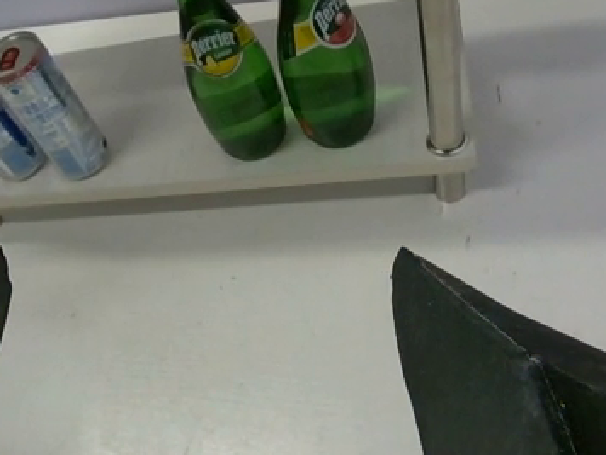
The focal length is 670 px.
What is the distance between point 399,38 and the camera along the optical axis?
599 millimetres

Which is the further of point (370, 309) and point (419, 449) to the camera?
point (370, 309)

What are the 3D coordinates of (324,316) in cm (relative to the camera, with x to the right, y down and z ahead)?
(1.5, 6.9, 53.7)

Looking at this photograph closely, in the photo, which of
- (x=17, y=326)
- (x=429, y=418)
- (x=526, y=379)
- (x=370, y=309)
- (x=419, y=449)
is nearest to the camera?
(x=526, y=379)

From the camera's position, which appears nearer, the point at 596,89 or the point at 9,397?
the point at 9,397

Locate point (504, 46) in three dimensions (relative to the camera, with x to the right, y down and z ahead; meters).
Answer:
(0.191, -0.173, 0.653)

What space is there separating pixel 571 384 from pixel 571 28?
0.641 meters

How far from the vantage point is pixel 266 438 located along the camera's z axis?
0.491 meters

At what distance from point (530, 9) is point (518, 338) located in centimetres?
64.9

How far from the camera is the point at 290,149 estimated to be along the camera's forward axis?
55.3 centimetres

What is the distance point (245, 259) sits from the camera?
0.580 m

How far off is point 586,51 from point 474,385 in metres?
0.603

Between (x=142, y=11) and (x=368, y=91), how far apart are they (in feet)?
1.430

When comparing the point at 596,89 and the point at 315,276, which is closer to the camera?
the point at 315,276

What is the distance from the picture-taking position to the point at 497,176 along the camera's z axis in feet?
1.886

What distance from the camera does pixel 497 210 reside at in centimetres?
55.7

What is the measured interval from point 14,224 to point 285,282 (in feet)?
0.985

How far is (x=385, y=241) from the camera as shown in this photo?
56.2 cm

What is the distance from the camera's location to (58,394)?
0.543 meters

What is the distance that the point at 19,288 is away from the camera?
2.002ft

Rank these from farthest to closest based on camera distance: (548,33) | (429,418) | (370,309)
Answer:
1. (548,33)
2. (370,309)
3. (429,418)

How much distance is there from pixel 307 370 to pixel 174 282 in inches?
5.74

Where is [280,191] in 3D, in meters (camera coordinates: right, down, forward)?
(-0.022, -0.033, 0.613)
